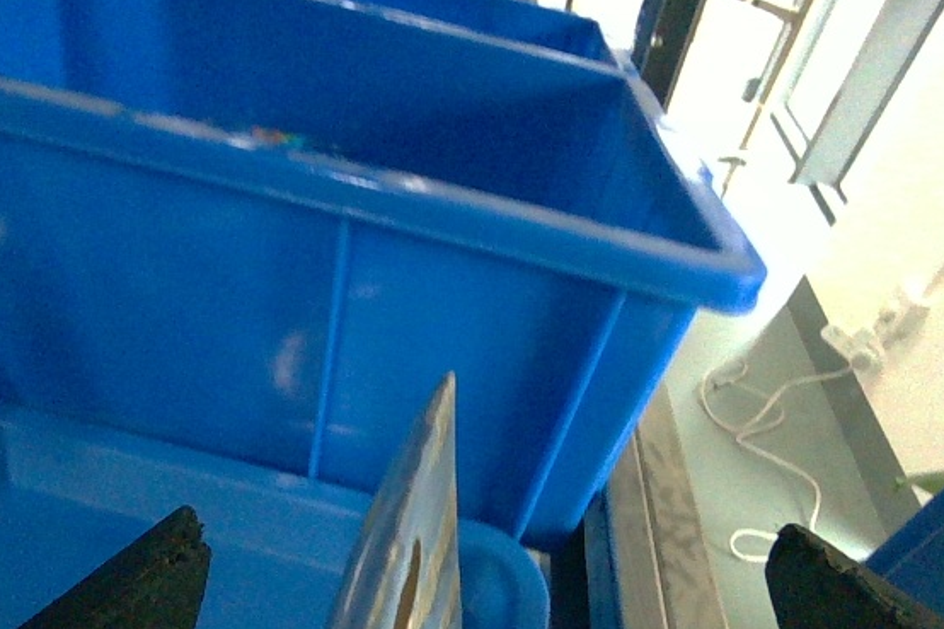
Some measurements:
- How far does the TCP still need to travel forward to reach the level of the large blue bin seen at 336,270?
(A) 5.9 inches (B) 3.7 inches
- A
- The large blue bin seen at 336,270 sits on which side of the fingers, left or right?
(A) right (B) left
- B
